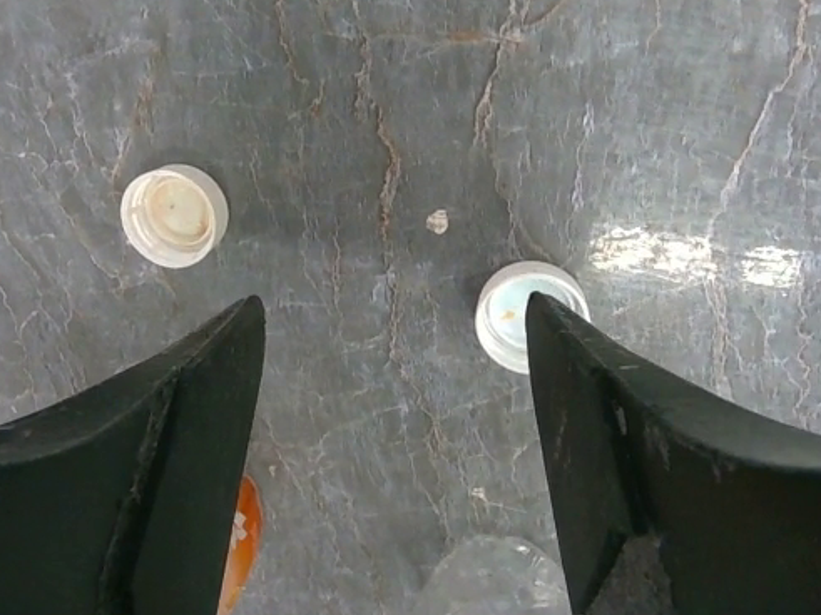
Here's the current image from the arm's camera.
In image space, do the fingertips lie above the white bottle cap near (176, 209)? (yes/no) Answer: no
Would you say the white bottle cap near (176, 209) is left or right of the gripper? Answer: left
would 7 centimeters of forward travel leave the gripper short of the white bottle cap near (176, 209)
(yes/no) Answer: no
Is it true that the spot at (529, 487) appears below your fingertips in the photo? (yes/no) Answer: yes
